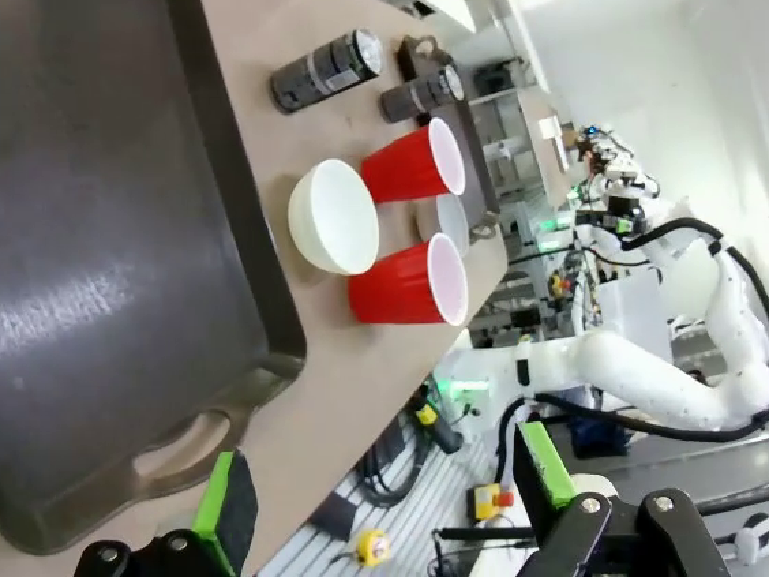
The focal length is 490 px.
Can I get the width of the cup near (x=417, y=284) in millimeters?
75
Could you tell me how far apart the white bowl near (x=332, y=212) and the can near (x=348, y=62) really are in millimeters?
143
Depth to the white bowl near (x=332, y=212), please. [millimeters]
466
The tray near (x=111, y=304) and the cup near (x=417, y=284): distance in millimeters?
287
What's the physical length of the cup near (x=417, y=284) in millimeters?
132
